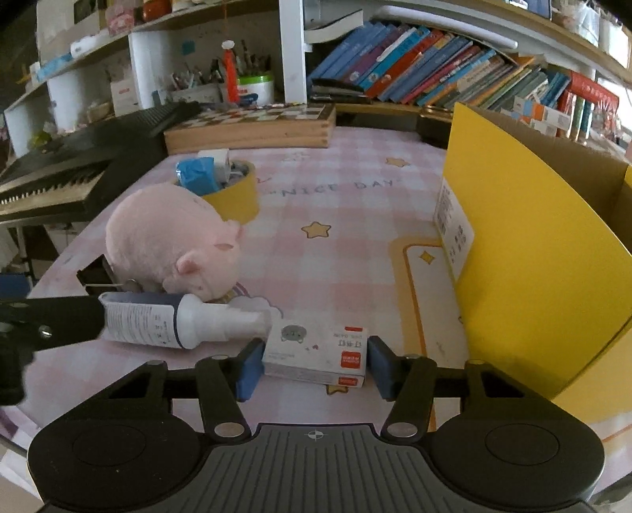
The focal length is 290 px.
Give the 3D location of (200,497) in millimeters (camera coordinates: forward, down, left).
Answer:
(35, 37, 19)

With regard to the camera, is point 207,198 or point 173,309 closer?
point 173,309

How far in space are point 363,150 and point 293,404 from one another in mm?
375

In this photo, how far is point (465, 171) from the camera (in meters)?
0.177

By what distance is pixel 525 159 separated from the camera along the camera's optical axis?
0.103 meters

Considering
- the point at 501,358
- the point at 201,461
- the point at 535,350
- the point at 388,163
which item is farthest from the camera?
the point at 388,163

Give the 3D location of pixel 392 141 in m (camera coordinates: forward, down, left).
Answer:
(0.450, -0.220, -0.126)

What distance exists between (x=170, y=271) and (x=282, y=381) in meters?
0.091

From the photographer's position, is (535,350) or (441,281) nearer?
(535,350)

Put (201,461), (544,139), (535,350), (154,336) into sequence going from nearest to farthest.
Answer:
(201,461)
(535,350)
(154,336)
(544,139)

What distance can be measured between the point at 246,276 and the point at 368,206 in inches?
5.62

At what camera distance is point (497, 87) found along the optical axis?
0.466 m

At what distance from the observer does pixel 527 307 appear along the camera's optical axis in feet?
0.333

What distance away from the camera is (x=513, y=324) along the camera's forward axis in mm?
112

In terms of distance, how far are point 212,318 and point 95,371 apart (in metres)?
0.098

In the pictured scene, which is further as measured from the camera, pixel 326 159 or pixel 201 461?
pixel 326 159

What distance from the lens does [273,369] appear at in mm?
146

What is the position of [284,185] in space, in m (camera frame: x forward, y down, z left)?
(0.322, -0.099, 0.038)

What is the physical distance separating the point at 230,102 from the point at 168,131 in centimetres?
16.9

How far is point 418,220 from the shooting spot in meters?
0.267

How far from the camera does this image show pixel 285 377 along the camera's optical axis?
149 mm

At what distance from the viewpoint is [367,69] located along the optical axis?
0.504 m

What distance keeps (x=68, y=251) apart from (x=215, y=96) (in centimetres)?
58.5
